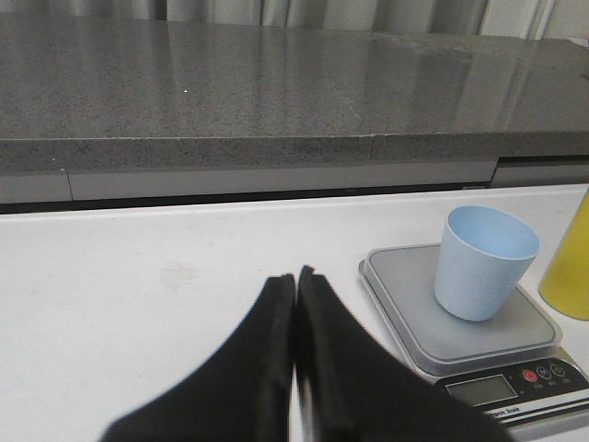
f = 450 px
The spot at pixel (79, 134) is 9.8 cm above the work surface.
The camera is 33.1 cm above the work surface.
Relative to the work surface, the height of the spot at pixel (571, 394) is 2.3 cm.
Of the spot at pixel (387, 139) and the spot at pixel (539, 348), the spot at pixel (387, 139) is higher.
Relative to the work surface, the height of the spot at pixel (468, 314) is 4.5 cm.
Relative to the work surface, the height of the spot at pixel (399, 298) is 3.4 cm.
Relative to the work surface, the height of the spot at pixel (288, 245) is 0.0 cm.
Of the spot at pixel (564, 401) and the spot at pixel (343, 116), the spot at pixel (564, 401) is lower.
